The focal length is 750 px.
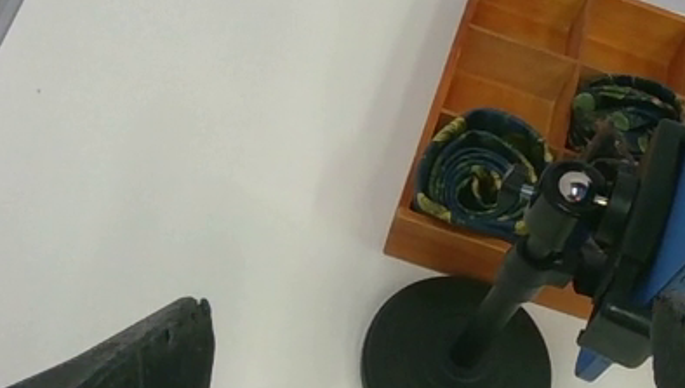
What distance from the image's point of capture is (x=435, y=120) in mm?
474

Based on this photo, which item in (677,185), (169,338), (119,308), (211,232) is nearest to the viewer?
(169,338)

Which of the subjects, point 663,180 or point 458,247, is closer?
point 663,180

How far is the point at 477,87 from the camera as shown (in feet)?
1.80

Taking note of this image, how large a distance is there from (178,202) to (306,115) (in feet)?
0.36

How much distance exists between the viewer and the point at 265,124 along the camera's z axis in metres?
0.52

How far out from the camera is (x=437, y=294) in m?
0.45

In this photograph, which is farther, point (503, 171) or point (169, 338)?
point (503, 171)

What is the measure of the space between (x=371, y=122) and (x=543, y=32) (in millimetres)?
177

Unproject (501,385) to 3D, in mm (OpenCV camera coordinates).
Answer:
(90, 109, 415)

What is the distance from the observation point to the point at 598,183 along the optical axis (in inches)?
10.50

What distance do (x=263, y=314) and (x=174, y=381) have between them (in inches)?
12.51

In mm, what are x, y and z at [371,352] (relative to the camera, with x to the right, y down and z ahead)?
(17, 90, 424)

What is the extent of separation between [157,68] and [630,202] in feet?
1.23

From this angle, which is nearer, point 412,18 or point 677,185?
point 677,185

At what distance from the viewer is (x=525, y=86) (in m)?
0.55

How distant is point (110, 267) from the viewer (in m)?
0.45

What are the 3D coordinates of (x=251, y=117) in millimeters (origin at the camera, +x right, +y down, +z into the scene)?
(-60, -51, 522)

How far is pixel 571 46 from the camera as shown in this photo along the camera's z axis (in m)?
0.57

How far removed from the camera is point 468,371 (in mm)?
416

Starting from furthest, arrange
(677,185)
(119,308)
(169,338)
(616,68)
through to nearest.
1. (616,68)
2. (119,308)
3. (677,185)
4. (169,338)

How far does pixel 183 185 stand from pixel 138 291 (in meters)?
0.08

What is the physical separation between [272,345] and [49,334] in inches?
4.67
